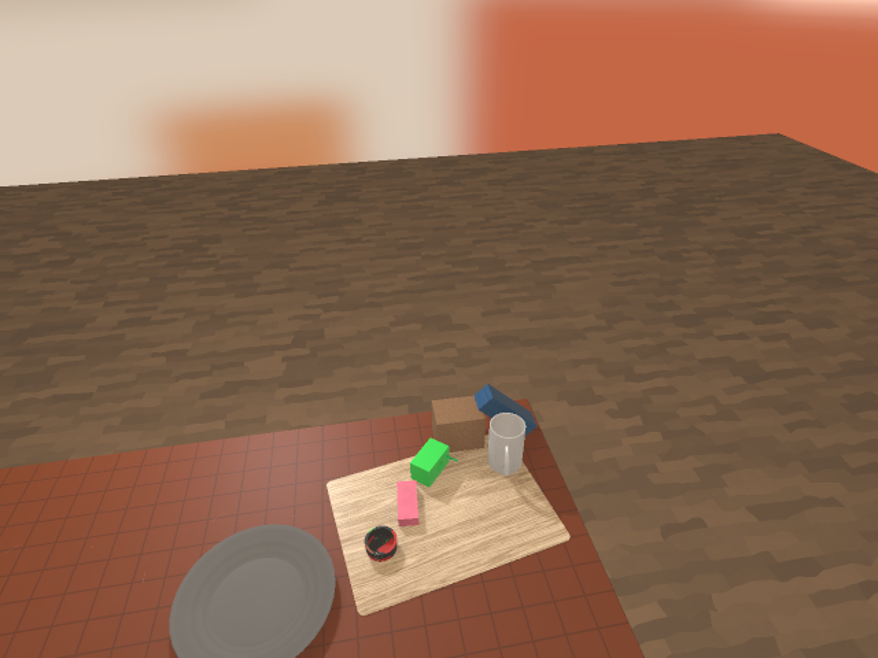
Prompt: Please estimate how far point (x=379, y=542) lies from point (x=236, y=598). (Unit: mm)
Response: 239 millimetres

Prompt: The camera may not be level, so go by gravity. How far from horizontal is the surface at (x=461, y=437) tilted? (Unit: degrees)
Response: 90°

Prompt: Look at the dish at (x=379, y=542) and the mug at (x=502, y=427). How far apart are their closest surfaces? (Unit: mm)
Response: 225 millimetres

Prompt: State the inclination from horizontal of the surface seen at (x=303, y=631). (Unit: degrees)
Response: 19°

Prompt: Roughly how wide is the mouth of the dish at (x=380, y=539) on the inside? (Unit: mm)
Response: 46 millimetres

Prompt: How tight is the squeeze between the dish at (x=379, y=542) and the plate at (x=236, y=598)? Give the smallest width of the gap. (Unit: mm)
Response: 58 millimetres

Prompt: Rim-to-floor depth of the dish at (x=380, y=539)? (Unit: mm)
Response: 20 millimetres

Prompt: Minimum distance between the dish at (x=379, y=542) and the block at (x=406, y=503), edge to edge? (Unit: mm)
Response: 21 millimetres

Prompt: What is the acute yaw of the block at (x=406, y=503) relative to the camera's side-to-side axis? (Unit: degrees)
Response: 85°

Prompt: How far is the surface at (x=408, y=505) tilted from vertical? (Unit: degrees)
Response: 90°

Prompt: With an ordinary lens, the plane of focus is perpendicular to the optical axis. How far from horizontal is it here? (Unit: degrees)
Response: 54°

